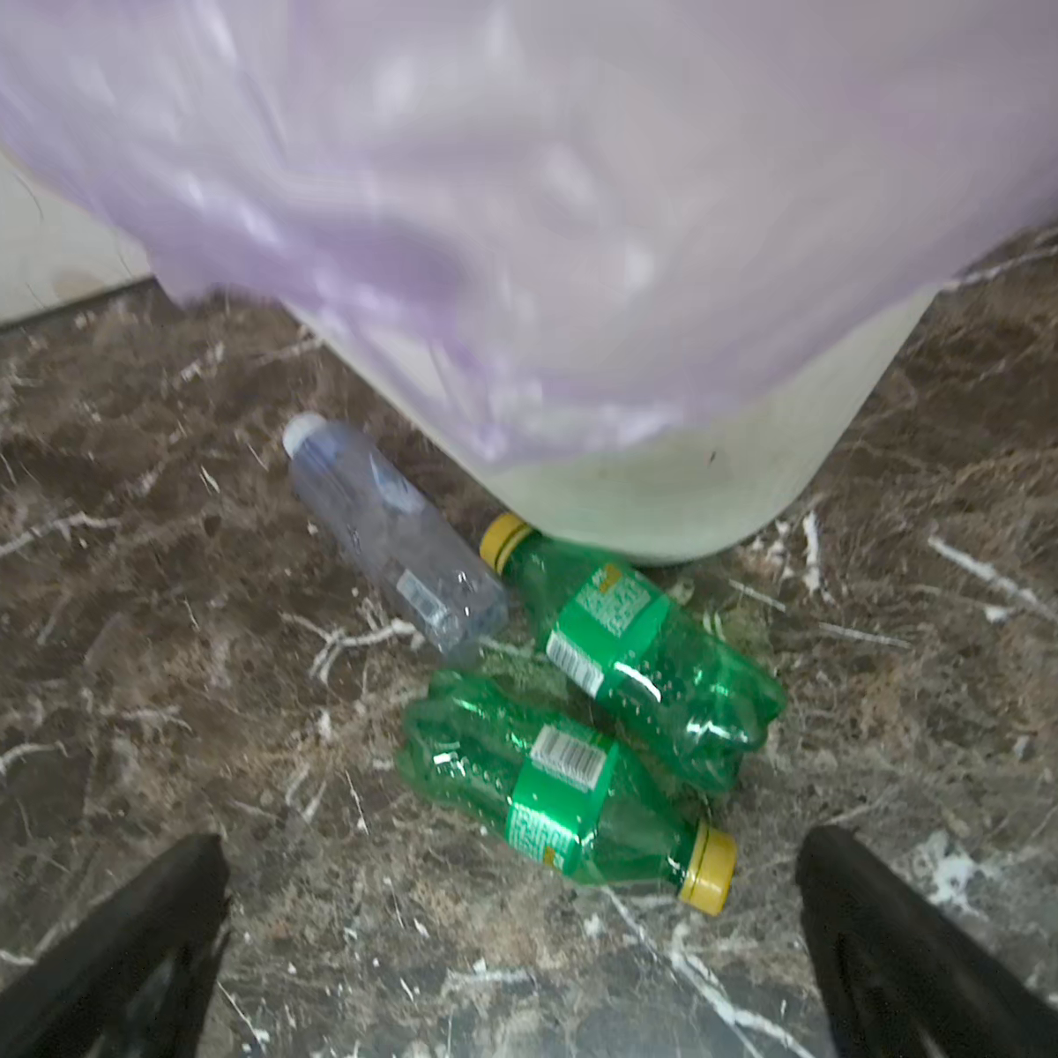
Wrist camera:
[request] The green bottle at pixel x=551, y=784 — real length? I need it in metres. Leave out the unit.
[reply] 0.157
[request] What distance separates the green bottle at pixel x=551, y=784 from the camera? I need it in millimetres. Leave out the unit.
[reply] 257
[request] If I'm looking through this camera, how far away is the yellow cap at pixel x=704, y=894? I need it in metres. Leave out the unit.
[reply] 0.245
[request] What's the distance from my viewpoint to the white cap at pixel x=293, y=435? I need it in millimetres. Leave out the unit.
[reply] 380
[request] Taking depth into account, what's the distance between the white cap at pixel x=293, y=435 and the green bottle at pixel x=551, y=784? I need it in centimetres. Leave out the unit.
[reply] 25.5
